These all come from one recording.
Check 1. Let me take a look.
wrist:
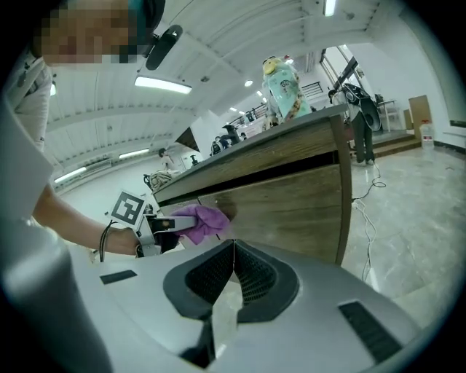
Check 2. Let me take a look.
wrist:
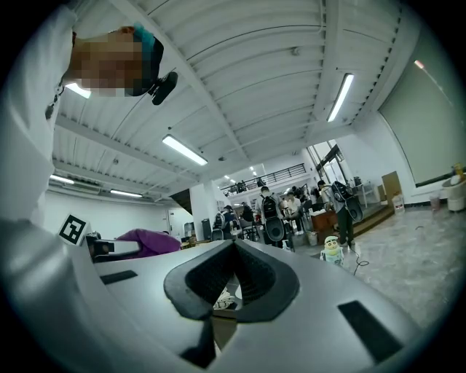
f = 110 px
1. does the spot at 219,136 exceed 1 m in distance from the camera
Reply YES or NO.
YES.
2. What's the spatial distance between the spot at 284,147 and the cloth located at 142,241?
It's about 3.56 m.
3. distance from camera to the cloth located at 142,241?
About 0.19 m.
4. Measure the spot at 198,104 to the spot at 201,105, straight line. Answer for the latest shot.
Estimated: 0.05 m.
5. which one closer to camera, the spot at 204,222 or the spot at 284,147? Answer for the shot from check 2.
The spot at 284,147 is closer.
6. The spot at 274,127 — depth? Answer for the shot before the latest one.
Around 0.16 m.
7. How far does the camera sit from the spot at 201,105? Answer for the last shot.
The depth is 1.45 m.
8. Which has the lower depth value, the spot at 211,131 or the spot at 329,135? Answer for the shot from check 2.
The closer one is the spot at 211,131.
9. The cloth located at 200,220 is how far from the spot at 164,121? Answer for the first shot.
About 4.09 m apart.
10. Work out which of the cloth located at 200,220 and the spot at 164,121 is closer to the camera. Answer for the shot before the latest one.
Closer: the cloth located at 200,220
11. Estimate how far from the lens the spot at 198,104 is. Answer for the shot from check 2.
Roughly 1.42 m from the viewpoint.
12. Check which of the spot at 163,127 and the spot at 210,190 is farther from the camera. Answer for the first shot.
The spot at 163,127 is more distant.
